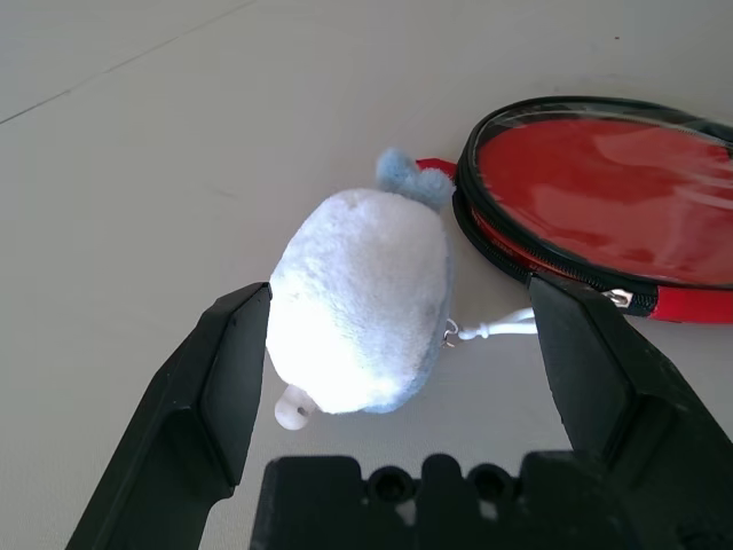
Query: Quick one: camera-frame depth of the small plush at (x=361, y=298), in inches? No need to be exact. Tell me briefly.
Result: The depth is 6 inches.
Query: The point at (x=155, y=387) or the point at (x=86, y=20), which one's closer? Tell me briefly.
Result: The nearer one is the point at (x=155, y=387).
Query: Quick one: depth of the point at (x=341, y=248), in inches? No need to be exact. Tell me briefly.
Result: Close to 7 inches.
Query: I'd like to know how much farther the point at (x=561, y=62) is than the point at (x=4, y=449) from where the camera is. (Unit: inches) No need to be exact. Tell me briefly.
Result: The gap is 9 inches.
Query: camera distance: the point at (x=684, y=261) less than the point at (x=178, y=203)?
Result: Yep
